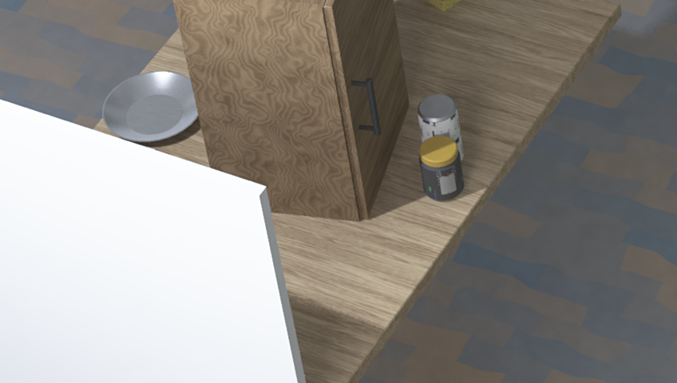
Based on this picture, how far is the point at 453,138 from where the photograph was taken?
5.153 m

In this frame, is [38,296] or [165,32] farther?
[165,32]

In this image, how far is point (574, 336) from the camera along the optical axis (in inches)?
237.58

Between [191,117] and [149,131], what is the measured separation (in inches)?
3.02

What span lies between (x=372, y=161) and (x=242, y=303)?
1.870 feet

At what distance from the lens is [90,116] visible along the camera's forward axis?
6.665 metres

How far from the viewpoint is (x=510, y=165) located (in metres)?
5.215

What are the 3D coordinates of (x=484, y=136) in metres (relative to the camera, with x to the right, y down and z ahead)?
(0.248, -0.094, 5.246)

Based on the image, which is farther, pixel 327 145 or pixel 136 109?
pixel 136 109

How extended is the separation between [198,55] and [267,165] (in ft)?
0.828

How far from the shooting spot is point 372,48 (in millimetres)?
5054

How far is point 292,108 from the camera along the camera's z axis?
4.984 metres

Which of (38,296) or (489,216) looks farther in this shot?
(489,216)

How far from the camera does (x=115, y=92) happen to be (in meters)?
5.410

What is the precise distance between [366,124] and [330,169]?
94 millimetres

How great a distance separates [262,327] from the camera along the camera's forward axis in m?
4.654

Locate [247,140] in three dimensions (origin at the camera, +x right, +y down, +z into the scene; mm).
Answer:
(-149, -85, 5067)

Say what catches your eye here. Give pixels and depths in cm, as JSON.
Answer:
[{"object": "plate", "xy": [150, 106], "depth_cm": 540.0}]
